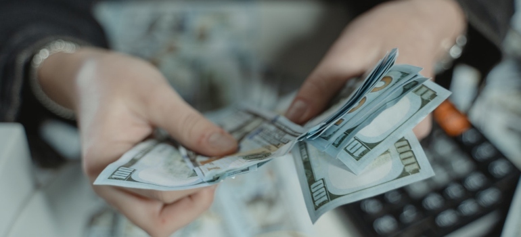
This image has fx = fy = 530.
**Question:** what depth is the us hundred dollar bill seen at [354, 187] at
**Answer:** Approximately 24.9 cm.

